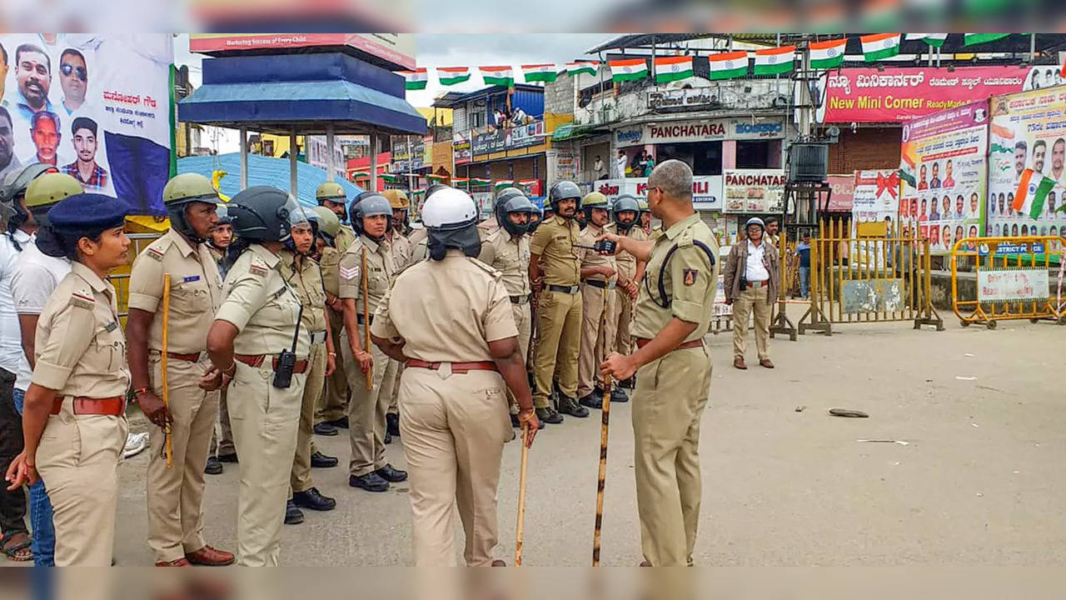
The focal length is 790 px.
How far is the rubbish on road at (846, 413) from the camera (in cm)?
765.6
